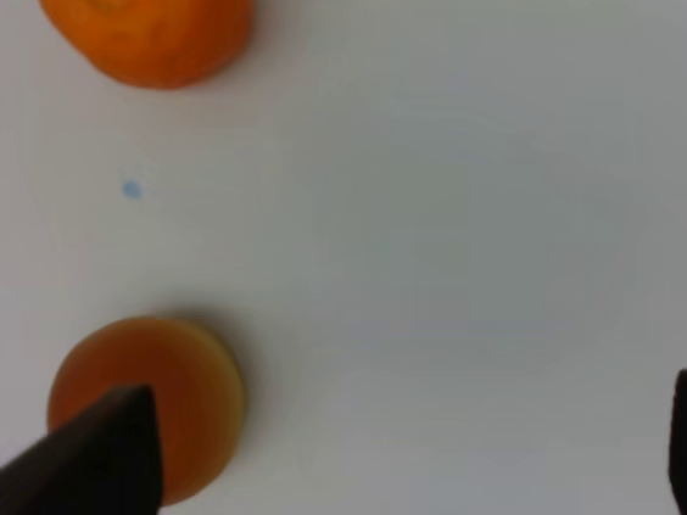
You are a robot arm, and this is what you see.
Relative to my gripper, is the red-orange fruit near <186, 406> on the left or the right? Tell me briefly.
To bring the tool in line with the red-orange fruit near <186, 406>, nudge it left.

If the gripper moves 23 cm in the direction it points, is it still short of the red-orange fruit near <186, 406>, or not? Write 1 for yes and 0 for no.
0

